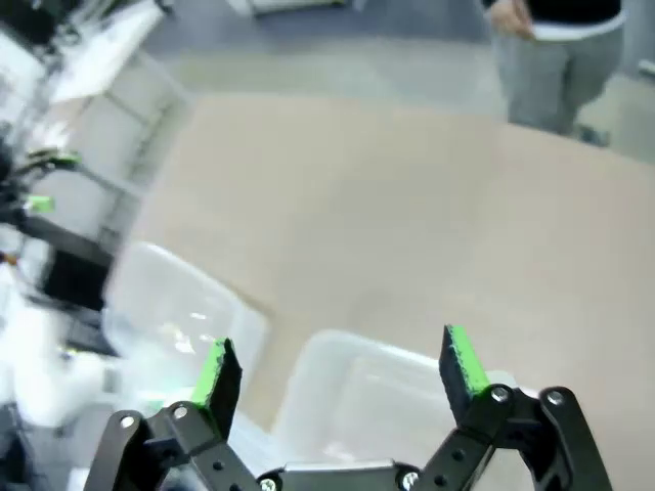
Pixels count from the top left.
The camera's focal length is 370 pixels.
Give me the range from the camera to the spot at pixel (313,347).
44.1 cm
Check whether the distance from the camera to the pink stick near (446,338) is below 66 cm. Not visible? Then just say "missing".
missing
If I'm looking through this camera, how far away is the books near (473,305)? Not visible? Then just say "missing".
missing
